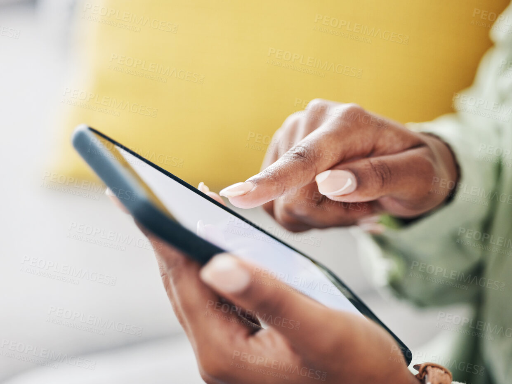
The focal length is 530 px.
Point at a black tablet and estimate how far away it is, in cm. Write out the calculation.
Location: (209, 224)
Endpoints: (71, 138), (409, 350)
Size in the image = sqrt((409 - 71)^2 + (350 - 138)^2) = 399 px
Real size ≈ 18.5 cm
Depth = focal length * real size / size in the image = 530 * 18.5 / 399 = 24.6 cm
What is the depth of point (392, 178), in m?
0.314
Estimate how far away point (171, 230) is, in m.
0.179
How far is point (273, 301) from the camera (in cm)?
18.7
